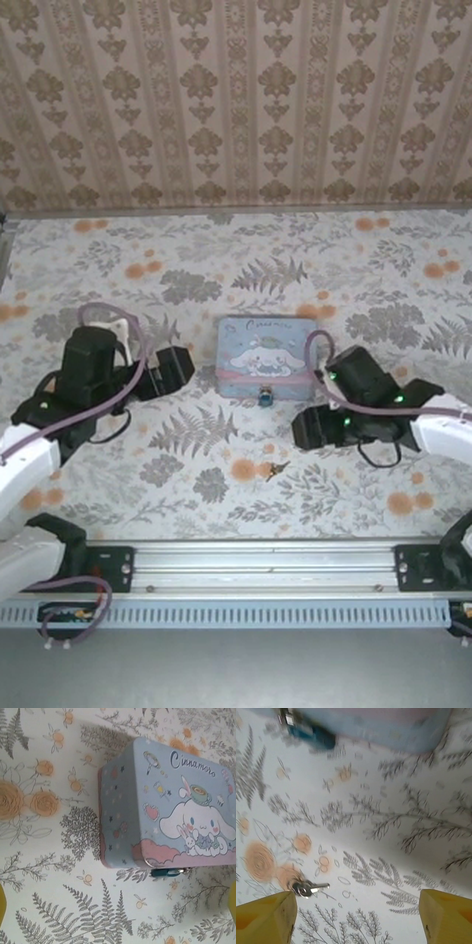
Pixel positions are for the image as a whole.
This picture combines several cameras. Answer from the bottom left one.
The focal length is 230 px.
> Lateral shift needed to align the end effector with the tin located at [174, 803]?
right 0.060 m
> tcp to the tin located at [174, 803] along the approach axis, how far
0.139 m
